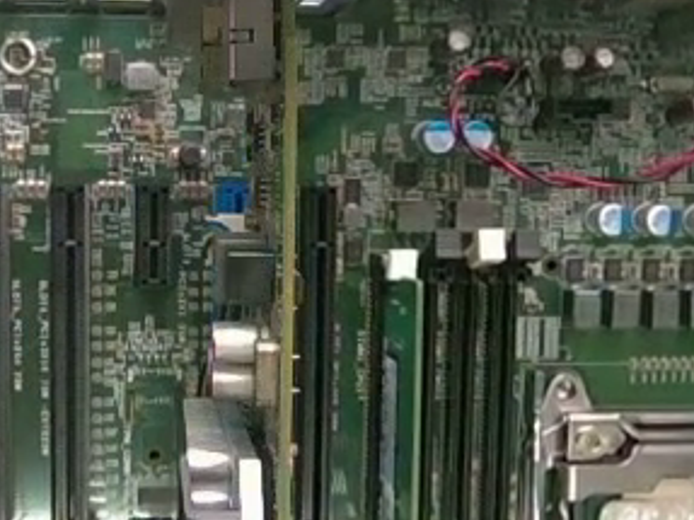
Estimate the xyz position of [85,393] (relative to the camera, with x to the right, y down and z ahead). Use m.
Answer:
(-0.066, 0.034, 0.234)

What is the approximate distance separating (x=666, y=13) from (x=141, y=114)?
0.432ft

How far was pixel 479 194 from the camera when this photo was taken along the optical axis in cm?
25.3

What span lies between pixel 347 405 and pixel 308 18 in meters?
0.099

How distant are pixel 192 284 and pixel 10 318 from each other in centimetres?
4.6

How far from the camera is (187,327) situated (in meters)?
0.239

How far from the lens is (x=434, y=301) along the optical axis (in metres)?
0.247

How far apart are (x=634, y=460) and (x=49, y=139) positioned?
0.563ft

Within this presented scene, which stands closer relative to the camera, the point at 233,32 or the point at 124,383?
the point at 233,32

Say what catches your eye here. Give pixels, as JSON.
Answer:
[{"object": "gpu", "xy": [226, 497]}]

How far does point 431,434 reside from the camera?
25.4 cm

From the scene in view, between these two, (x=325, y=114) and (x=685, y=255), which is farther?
(x=685, y=255)

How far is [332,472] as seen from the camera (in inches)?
9.78

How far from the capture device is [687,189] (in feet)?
0.870

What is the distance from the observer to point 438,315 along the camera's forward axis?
0.250m

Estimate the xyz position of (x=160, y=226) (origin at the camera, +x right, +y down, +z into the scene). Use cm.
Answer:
(-4.6, -0.8, 23.1)

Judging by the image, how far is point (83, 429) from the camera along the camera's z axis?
0.770 feet

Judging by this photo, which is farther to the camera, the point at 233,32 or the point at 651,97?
the point at 651,97
